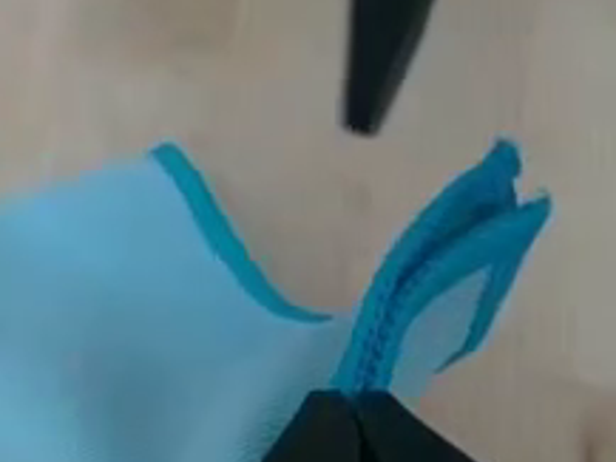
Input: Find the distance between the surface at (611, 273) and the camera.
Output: 28.5 cm
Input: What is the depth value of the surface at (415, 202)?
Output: 27.7 cm
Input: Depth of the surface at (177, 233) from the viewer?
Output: 24.9 cm
